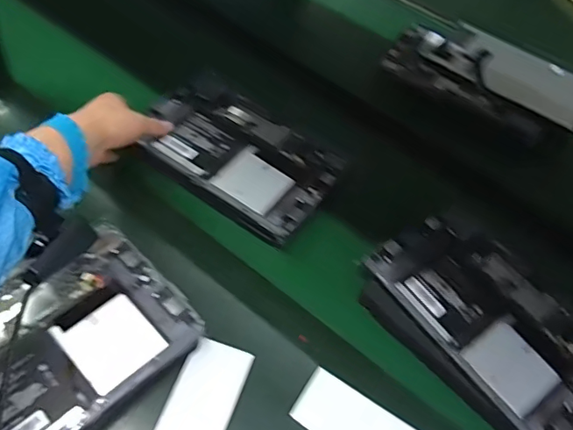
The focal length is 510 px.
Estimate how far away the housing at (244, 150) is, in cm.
63.9
